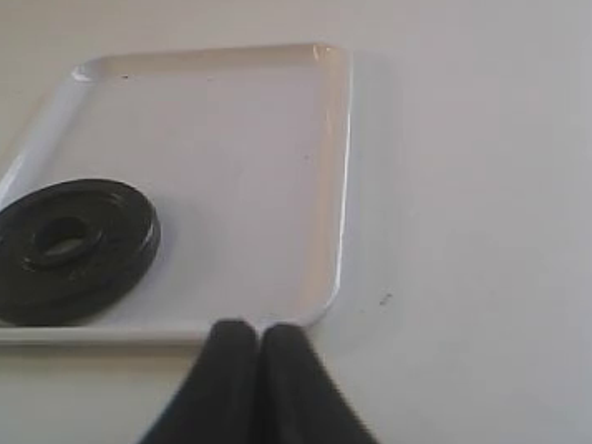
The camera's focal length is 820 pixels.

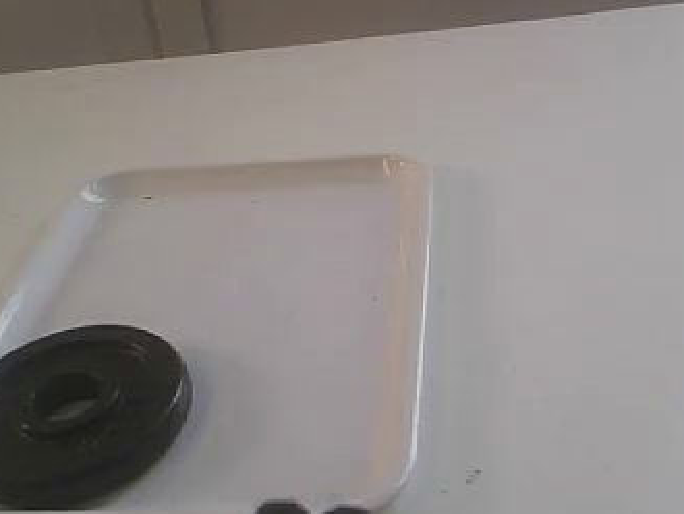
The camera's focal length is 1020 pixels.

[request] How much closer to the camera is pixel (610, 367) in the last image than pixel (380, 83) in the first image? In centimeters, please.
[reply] 10.7
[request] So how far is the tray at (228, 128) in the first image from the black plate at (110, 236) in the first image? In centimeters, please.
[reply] 11.5
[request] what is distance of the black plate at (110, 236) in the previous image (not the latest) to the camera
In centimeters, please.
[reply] 39.7
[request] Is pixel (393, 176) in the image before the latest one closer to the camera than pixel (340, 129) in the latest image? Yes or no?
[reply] yes
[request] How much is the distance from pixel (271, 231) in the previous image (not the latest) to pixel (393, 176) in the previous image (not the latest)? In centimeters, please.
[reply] 7.1
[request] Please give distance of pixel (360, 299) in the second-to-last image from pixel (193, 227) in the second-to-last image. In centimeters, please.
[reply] 10.0
